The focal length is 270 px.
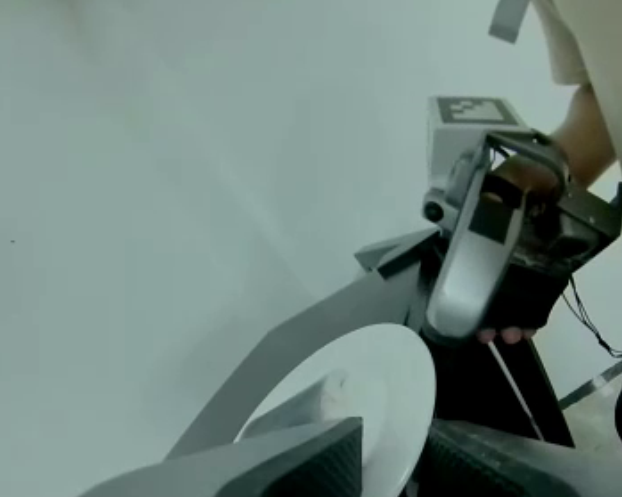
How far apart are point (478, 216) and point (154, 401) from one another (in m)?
0.469

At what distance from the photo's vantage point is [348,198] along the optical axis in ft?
2.227

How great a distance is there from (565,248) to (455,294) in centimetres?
10.0

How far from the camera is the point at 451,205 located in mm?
173

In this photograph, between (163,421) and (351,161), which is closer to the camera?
(163,421)

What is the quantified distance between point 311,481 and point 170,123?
2.823 ft

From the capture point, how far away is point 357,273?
71.0cm

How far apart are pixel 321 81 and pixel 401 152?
26.7cm

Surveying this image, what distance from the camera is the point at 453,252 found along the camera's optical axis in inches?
4.41

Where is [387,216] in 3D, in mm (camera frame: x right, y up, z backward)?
(188, 84, -662)

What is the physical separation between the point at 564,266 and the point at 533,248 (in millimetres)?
28

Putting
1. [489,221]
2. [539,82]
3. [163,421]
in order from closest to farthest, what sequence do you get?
[489,221], [163,421], [539,82]

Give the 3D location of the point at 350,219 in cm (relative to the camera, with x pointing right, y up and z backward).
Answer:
(9.7, 7.4, -68.8)

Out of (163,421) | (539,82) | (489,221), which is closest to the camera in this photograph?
(489,221)

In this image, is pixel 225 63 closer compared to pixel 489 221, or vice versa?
pixel 489 221

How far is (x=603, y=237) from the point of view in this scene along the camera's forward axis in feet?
0.329

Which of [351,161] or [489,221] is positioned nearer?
[489,221]

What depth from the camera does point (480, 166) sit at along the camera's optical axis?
134 mm

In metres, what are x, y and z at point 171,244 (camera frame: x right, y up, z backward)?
(-0.296, 0.013, -0.578)

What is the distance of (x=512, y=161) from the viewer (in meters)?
0.136

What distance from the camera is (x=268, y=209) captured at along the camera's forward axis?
0.731 metres

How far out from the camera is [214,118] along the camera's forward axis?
27.78 inches

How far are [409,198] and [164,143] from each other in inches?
26.01
